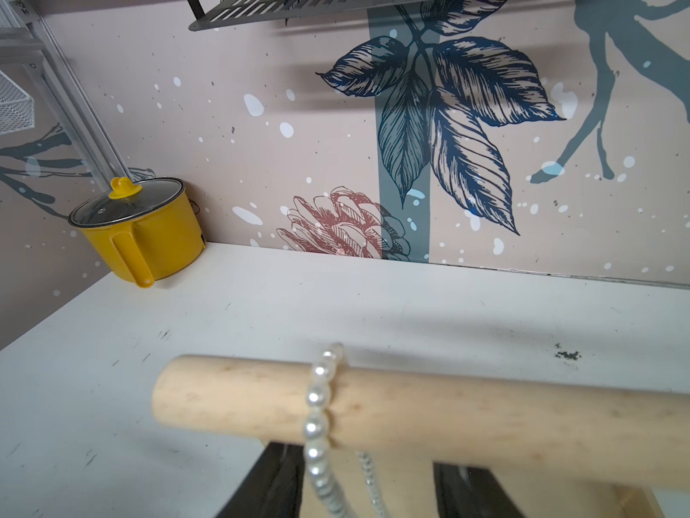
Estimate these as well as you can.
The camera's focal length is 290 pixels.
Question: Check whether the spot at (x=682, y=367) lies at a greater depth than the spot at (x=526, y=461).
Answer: yes

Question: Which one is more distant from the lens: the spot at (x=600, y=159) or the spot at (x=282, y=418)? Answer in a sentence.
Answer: That's the spot at (x=600, y=159).

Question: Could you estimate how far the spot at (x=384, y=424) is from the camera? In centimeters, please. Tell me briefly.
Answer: About 6.6 cm from the camera.

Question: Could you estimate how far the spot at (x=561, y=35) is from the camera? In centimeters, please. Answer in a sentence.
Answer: That's 31.0 cm.

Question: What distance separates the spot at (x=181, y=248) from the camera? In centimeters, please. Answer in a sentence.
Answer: The camera is 55.5 cm from the spot at (x=181, y=248).

